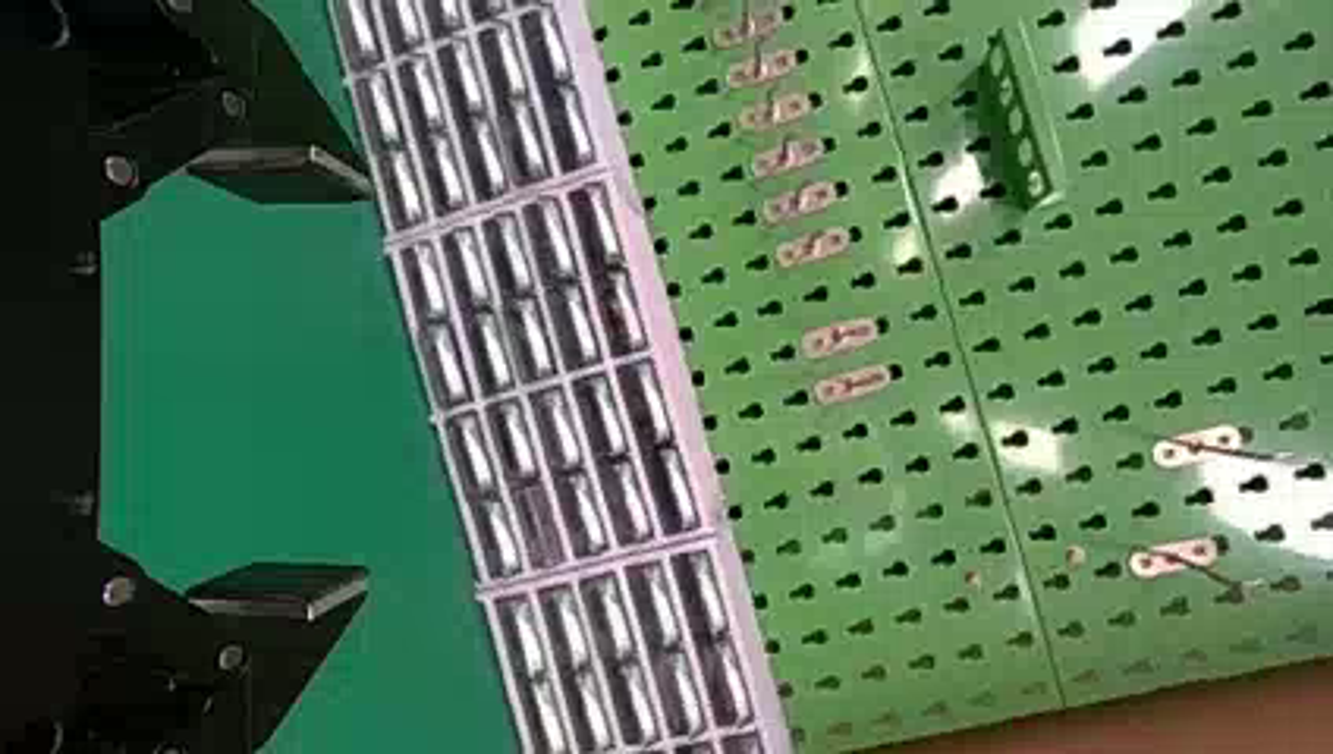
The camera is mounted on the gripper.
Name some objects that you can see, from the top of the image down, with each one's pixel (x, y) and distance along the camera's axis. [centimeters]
1. green perforated bracket: [1020, 139], 64.1 cm
2. green pegboard: [1010, 353], 68.5 cm

